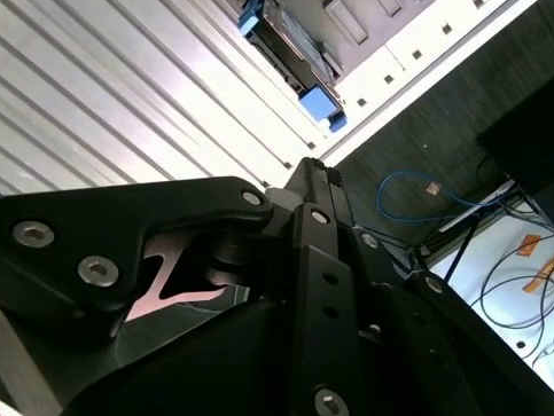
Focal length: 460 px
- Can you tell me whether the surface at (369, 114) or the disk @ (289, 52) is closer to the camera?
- the disk @ (289, 52)
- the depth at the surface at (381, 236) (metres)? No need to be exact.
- 1.68 metres
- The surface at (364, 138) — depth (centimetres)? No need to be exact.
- 56 centimetres
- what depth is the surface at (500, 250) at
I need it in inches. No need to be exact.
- 61 inches
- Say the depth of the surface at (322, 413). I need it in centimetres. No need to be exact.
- 6 centimetres
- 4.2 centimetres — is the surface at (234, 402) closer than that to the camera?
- no
